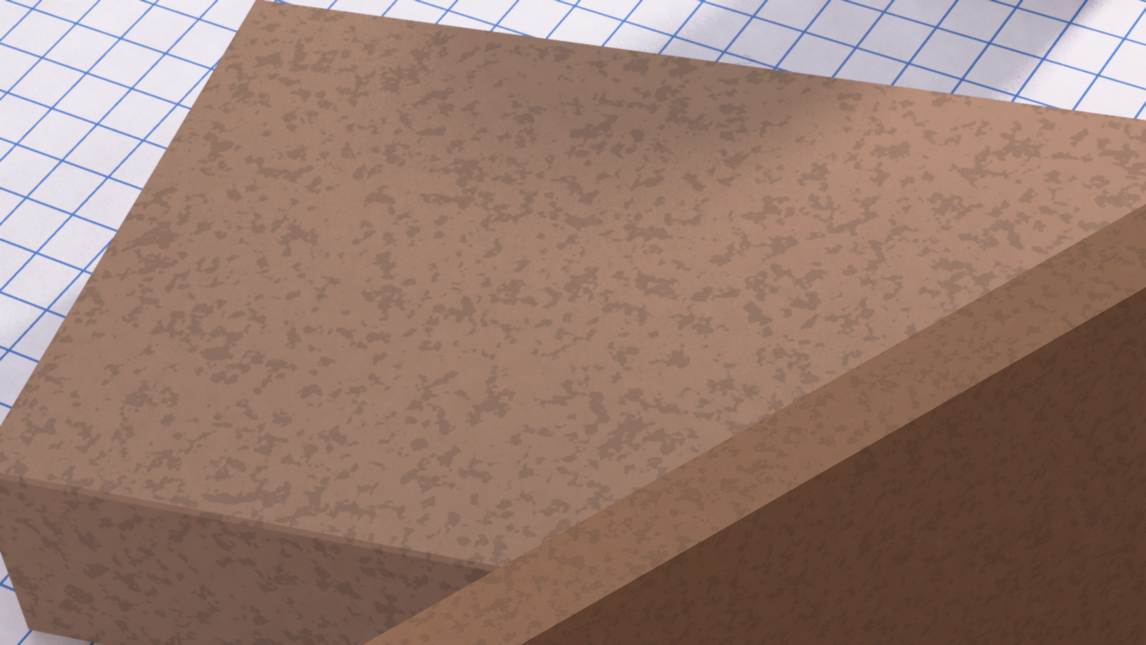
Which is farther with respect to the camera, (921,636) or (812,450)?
(921,636)

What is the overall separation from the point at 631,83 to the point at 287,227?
0.242 ft

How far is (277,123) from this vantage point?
68.2 centimetres

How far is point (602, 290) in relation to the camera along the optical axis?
0.64 metres

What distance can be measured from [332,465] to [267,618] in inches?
1.31

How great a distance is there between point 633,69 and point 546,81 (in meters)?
0.02

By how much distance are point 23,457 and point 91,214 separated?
0.12m

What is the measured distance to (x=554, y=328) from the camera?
0.63 m

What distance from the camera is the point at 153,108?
761 millimetres

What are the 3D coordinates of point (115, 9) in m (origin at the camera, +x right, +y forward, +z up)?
(-0.104, 0.787, 0.071)

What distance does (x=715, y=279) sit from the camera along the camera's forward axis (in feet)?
2.09

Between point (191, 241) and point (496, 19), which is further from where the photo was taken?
point (496, 19)

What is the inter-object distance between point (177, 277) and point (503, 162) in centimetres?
6.6

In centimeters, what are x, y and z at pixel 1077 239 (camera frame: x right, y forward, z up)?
(9.2, 63.3, 1.5)

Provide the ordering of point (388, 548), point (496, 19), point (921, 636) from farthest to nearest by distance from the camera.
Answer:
point (496, 19), point (388, 548), point (921, 636)

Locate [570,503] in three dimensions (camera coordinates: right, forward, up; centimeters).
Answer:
(-0.1, 60.2, -3.2)

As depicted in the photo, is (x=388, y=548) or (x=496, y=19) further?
(x=496, y=19)

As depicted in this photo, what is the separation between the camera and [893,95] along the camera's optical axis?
66.6cm

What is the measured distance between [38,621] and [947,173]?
19.1cm

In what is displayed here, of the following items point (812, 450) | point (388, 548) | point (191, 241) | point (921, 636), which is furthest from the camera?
point (191, 241)

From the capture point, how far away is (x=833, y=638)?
0.46m

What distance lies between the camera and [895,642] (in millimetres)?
464

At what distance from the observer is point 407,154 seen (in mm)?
671
